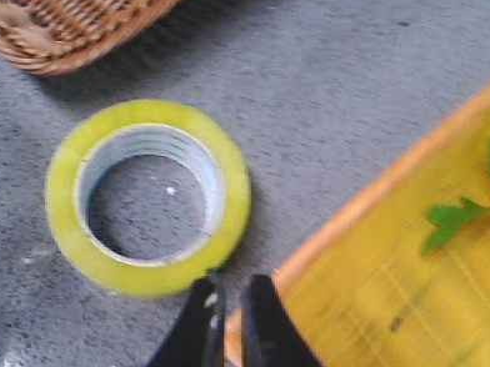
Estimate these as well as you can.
If the robot picked up the yellow basket near (475,348), it would carry it to the tape by moving it to the left in the frame.
Along the image's vertical axis, the yellow basket near (475,348) is displaced from the tape in this direction: down.
